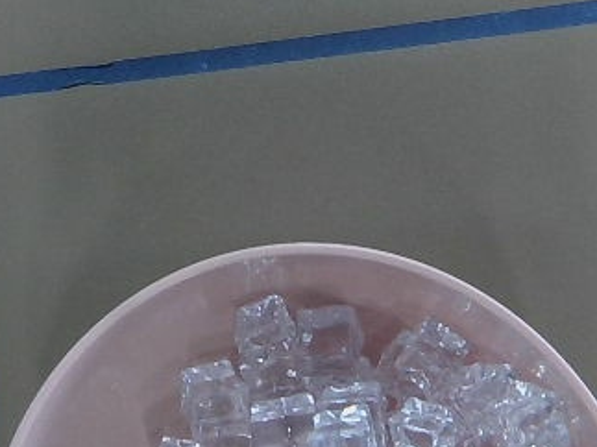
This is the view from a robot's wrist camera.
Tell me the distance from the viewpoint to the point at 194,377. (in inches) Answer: 13.2 inches
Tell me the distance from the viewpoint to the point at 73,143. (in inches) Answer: 14.8 inches
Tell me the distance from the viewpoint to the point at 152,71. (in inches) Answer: 14.8 inches
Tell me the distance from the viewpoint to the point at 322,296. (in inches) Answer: 12.6 inches
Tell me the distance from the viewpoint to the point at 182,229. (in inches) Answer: 14.6 inches
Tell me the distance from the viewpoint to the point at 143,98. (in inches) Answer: 14.8 inches
